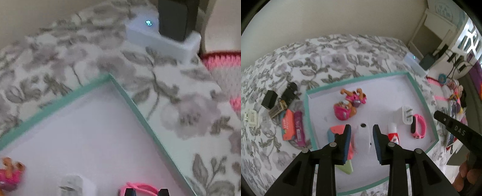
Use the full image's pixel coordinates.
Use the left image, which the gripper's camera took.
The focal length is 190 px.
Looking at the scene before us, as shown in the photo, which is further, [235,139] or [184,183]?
[235,139]

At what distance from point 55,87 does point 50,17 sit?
0.864 ft

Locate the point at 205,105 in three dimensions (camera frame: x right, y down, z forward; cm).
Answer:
(10.5, 0.6, 22.1)

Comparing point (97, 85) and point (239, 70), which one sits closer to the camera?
point (97, 85)

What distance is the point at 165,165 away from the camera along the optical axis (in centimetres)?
18.4

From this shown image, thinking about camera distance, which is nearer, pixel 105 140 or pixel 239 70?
pixel 105 140

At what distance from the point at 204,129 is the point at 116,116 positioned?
0.347ft

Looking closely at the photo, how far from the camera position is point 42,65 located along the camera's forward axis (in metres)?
0.320

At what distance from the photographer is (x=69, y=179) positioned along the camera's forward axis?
15.3 centimetres

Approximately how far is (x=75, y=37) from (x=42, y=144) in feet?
0.695

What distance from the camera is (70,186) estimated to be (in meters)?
0.150

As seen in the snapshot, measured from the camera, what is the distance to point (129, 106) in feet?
0.723

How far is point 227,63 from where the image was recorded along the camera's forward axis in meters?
0.268

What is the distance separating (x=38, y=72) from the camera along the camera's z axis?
0.312m

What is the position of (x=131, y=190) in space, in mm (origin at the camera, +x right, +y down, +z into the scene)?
(6, 55, 103)

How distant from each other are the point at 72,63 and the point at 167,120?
17.9 centimetres

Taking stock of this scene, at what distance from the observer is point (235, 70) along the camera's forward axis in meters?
0.261
